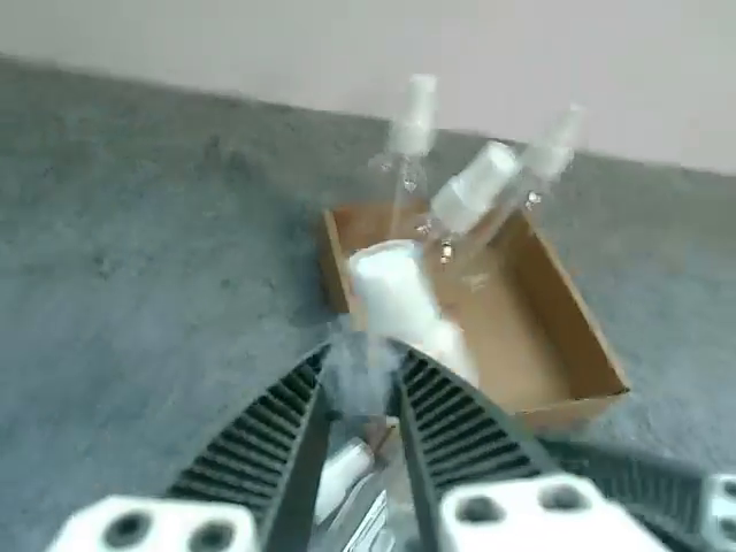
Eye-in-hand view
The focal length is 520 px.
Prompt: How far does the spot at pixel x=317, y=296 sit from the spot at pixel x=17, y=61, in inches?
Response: 12.3

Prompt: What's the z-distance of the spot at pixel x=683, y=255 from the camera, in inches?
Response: 17.3

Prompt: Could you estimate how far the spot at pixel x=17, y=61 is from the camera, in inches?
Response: 16.0

